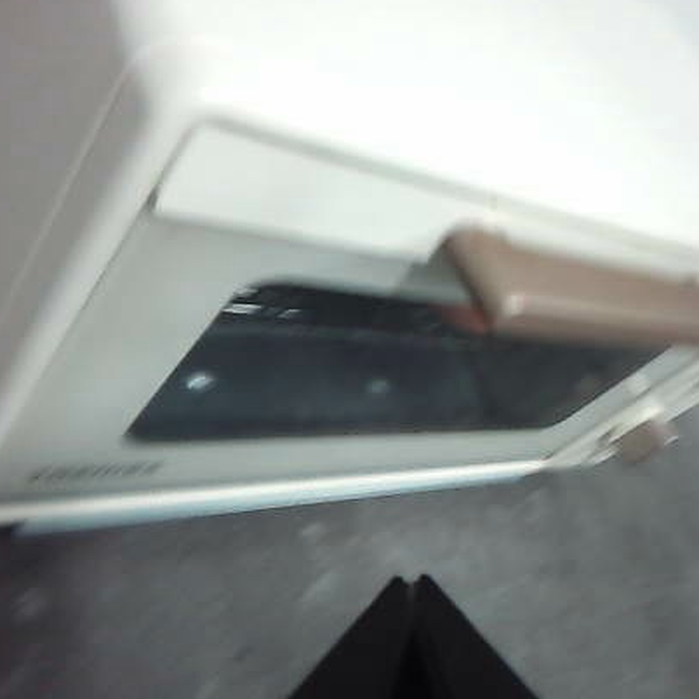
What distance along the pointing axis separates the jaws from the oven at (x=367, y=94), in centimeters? 7.3 centimeters.
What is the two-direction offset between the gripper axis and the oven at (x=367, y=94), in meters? 0.010 meters left and 0.074 meters up.
